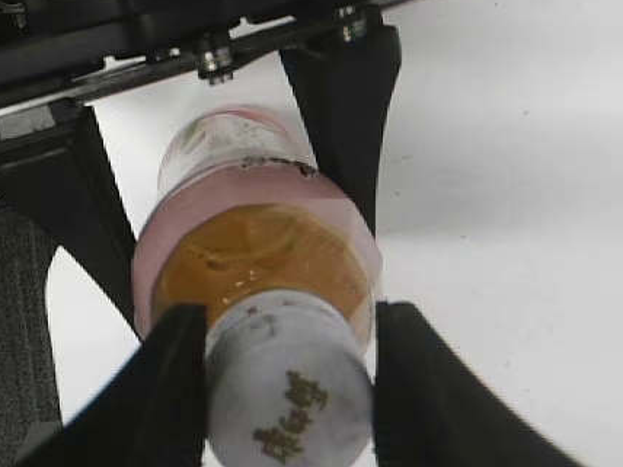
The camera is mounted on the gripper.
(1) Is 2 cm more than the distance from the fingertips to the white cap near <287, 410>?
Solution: Yes
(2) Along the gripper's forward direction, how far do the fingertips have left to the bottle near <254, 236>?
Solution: ~3.8 cm
